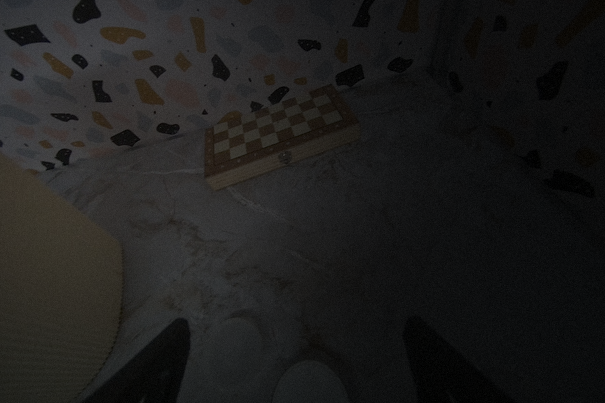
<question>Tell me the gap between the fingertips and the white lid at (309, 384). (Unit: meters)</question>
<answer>0.132 metres</answer>
